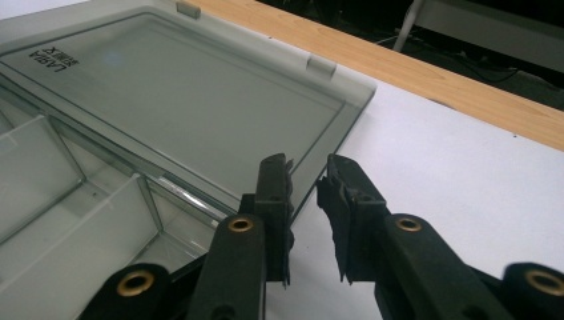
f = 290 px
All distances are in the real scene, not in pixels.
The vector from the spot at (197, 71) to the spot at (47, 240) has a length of 13.0 cm.
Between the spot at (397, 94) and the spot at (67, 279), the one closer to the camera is the spot at (67, 279).
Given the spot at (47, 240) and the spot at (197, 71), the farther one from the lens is the spot at (197, 71).
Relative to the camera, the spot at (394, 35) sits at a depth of 169.0 cm.
